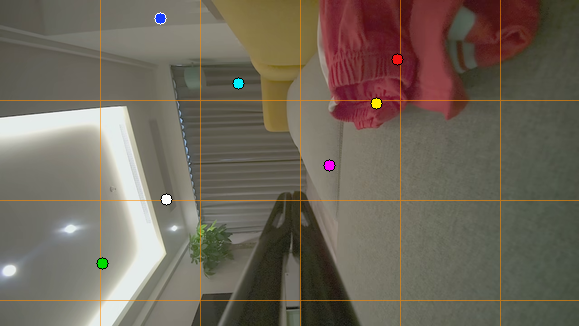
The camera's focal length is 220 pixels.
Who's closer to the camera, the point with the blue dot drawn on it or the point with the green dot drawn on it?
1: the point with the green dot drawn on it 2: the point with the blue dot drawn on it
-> 2
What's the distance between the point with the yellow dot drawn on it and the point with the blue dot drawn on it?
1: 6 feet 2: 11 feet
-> 1
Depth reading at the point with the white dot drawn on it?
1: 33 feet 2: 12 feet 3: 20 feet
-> 2
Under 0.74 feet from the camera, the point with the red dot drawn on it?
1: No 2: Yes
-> 2
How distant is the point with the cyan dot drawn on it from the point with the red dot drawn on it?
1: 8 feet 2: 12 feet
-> 2
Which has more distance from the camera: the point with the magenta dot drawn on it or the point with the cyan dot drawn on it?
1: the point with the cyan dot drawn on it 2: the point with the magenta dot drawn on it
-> 1
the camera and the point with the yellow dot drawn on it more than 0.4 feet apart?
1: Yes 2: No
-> 1
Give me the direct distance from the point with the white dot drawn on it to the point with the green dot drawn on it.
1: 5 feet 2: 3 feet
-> 1
